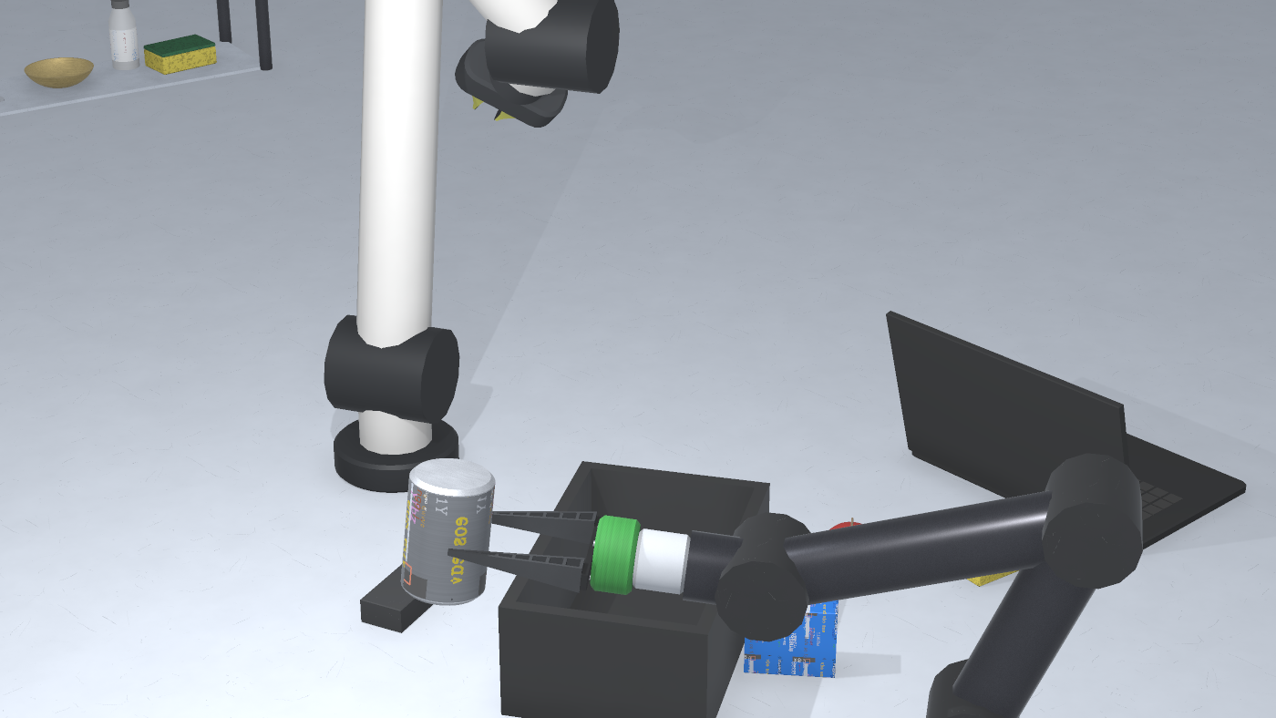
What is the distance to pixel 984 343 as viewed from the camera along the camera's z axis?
2.923 meters

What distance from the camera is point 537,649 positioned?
2.117 meters

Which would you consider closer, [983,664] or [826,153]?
[983,664]

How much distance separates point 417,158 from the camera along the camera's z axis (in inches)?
97.10

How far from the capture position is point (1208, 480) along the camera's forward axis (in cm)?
256.2

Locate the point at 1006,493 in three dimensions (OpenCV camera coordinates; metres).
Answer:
(0.414, 0.151, 2.541)

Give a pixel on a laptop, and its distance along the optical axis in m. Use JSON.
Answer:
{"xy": [1033, 428], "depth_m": 2.440}

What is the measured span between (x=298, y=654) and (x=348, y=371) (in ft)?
1.281

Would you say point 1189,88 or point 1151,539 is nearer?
point 1151,539

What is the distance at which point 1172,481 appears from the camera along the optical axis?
8.399 ft

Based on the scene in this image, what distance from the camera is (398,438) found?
255.8 cm

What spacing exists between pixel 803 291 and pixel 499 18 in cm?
77.3

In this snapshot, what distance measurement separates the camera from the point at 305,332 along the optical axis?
116.25 inches

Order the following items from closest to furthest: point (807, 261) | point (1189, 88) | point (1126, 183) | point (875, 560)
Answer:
point (875, 560) → point (807, 261) → point (1126, 183) → point (1189, 88)

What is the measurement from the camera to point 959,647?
2.268 metres

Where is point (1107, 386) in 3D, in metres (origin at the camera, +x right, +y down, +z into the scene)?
(0.583, 0.034, 2.809)

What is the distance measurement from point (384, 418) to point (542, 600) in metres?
0.419

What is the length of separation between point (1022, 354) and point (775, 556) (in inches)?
42.07
